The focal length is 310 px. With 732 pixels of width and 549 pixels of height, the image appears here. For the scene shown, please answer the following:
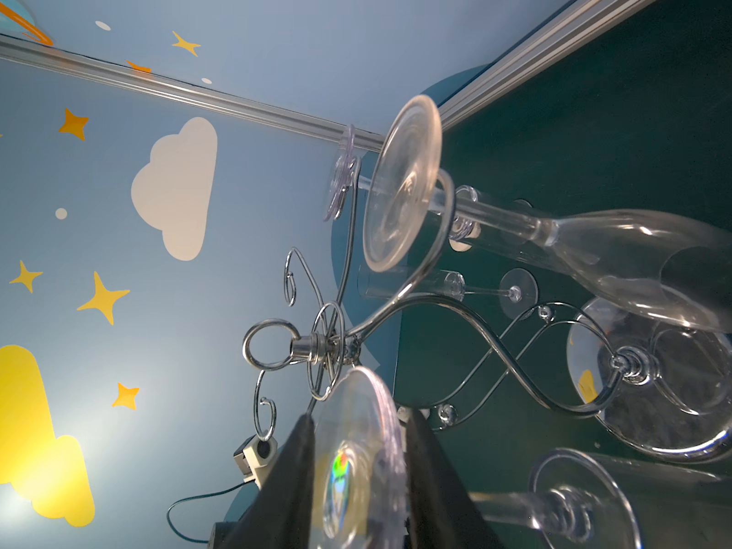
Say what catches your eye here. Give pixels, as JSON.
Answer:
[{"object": "wine glass", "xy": [356, 465]}]

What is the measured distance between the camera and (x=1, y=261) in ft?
1.941

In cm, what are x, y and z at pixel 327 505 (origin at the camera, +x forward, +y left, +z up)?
(11.1, 1.4, -7.4)

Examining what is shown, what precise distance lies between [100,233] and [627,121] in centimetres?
92.5

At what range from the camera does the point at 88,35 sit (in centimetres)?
51.0

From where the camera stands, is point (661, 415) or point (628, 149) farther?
point (628, 149)

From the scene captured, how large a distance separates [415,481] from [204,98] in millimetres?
819

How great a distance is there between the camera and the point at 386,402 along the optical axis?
0.102m

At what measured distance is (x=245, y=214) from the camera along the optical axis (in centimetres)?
73.7

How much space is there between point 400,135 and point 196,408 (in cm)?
81.4

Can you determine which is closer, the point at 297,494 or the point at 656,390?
the point at 297,494

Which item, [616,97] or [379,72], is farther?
[379,72]

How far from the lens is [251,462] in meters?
0.396

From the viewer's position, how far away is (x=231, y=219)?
2.385 feet

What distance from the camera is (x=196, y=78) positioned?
62.1cm

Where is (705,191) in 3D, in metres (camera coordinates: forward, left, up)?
(0.283, -0.303, 0.070)

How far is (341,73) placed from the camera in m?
0.545

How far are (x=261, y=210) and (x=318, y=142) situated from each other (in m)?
0.223
